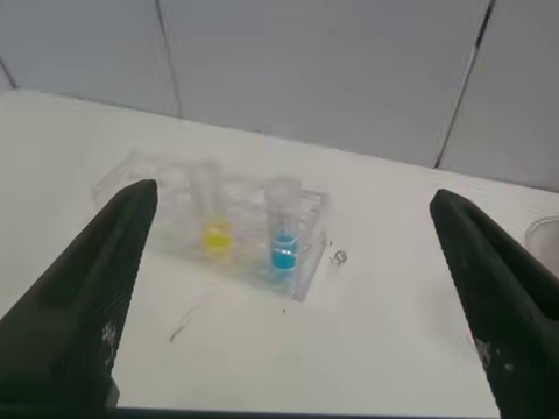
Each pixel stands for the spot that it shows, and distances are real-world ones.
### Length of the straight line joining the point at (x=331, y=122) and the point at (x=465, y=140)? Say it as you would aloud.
Seventeen centimetres.

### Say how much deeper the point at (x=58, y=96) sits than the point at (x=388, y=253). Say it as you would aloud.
Twenty-eight centimetres.

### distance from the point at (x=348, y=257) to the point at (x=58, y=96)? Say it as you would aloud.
Sixty-two centimetres.

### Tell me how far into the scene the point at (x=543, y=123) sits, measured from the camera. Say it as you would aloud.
Forty-three centimetres.

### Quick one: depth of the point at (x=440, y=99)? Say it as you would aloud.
Forty-five centimetres.

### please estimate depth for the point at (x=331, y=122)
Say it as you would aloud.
Fifty-two centimetres.

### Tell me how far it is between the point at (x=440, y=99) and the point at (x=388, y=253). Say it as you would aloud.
Nineteen centimetres.

